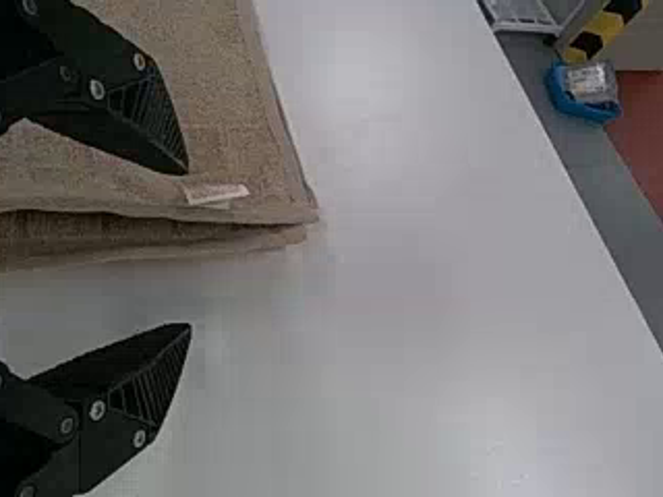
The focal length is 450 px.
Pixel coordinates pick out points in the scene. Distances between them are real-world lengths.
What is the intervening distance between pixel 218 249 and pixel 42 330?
79 millimetres

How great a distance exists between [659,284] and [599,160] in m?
0.547

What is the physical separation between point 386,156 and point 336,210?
0.060 metres

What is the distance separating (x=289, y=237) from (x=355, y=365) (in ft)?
0.243

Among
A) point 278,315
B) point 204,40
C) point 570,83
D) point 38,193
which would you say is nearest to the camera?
point 38,193

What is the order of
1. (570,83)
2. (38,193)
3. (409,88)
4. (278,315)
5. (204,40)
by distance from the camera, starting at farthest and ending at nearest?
(570,83) → (409,88) → (204,40) → (278,315) → (38,193)

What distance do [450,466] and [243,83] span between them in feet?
0.792

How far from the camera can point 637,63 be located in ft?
7.085

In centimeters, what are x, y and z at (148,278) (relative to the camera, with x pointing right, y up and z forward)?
(-8.5, -1.4, 21.2)

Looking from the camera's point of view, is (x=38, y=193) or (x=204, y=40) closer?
(x=38, y=193)

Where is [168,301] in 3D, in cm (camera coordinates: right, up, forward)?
(-7.4, -2.4, 21.0)

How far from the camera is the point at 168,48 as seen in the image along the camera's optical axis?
26.5cm

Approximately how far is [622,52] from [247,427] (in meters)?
2.503

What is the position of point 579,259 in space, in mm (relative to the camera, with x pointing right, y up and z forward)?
(175, -8, 308)

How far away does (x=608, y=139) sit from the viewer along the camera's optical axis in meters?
1.877

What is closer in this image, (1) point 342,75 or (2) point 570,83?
(1) point 342,75

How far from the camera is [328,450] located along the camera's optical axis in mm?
205

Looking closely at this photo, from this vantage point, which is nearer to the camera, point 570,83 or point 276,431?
point 276,431

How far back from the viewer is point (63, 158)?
0.209 meters

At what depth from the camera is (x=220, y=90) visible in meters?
0.265

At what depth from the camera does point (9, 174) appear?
0.638ft

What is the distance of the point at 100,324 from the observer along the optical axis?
19.7 centimetres

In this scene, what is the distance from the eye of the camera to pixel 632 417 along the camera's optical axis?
26.5cm
